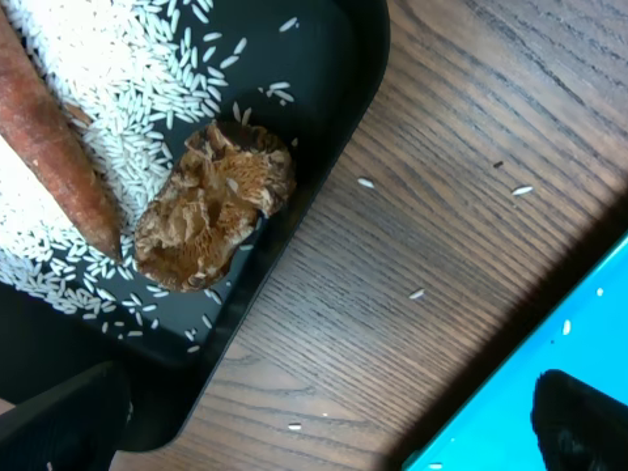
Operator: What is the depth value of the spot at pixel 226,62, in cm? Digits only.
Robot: 14.5
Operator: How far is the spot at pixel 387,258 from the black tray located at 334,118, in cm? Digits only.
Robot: 5.8
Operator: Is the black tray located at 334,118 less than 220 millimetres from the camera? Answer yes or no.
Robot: yes
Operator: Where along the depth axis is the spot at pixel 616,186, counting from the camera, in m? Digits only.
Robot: 0.144
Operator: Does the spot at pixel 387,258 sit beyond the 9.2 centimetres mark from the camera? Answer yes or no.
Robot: yes
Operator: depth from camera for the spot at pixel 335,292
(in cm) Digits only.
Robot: 17.6
